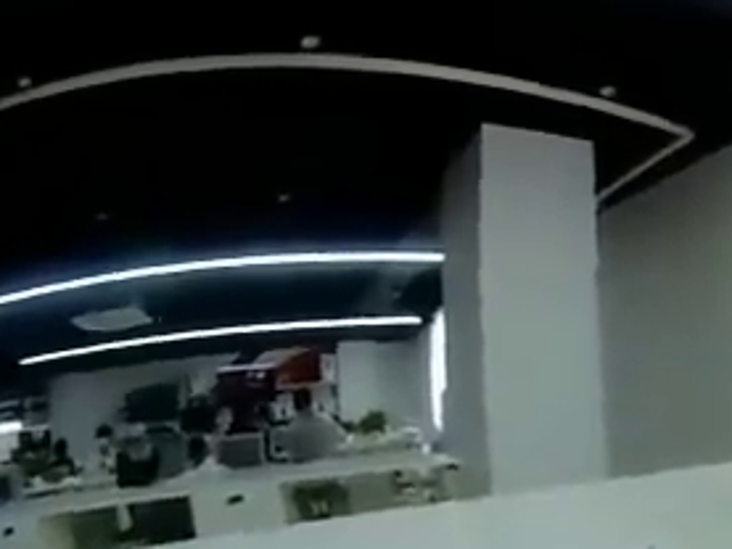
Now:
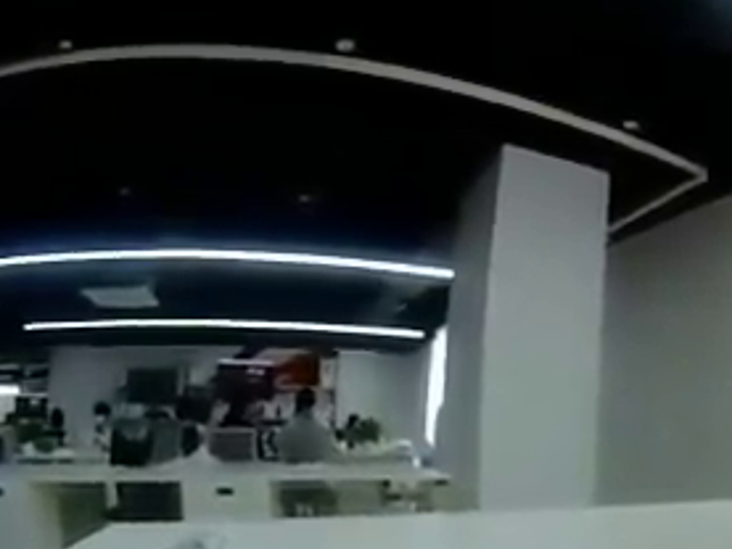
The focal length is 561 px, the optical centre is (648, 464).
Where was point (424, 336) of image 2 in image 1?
[421, 321]
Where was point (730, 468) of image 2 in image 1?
out of view
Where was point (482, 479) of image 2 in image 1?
[492, 460]
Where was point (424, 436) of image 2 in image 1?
[431, 421]
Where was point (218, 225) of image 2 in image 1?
[202, 236]
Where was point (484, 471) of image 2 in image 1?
[494, 452]
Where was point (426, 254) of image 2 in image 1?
[415, 240]
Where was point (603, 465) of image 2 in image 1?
[614, 435]
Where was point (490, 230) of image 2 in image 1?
[476, 211]
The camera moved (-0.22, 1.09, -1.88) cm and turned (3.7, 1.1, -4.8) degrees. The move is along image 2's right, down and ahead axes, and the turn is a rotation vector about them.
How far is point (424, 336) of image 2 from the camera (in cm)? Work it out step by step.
Same point in image 1: (421, 321)
Lens distortion: too large to triangulate
Depth by eye ≈ 485.8 cm
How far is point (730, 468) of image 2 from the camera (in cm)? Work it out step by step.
Same point in image 1: out of view, so can't triangulate
Depth by eye ≈ 327.8 cm
